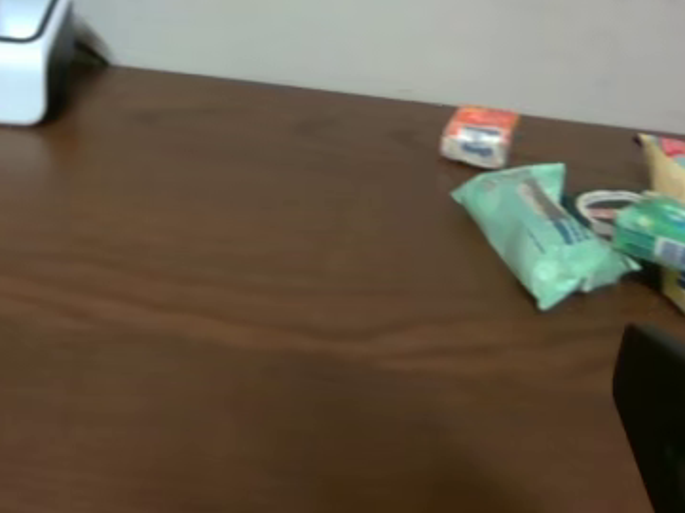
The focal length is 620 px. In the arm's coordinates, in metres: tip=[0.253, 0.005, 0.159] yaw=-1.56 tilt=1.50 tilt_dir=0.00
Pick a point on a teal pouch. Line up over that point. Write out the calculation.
Teal pouch: at (562, 259)
Spot straight below the gripper: below the picture
Offset right in the picture ≈ 0.177 m
Offset up in the picture ≈ 0.229 m
Picture right, in the arm's axes = (cos(yaw), sin(yaw)) = (cos(-1.56), sin(-1.56)) = (0.011, -1.000)
Picture up, in the arm's axes = (-sin(yaw), cos(yaw)) = (1.000, 0.011)
Move = offset right × picture right + offset up × picture up = 0.177 × (0.011, -1.000) + 0.229 × (1.000, 0.011) = (0.231, -0.174) m
Target = tip + move = (0.253, 0.005) + (0.231, -0.174) = (0.484, -0.169) m
Distance to move = √(0.231² + (-0.174)²) = 0.289 m
Lined up to begin with (within 0.02 m)? 0.289 ≥ 0.02, so no
